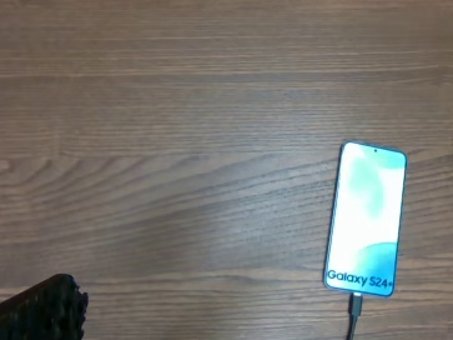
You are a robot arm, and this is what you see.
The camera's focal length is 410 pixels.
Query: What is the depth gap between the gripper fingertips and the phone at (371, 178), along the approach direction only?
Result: Approx. 31.8 cm.
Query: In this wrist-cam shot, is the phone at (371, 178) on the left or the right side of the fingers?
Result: Right, that's it.
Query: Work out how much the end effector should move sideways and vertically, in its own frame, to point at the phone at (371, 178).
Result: The gripper should go 10.1 cm to the right and 14.7 cm down.
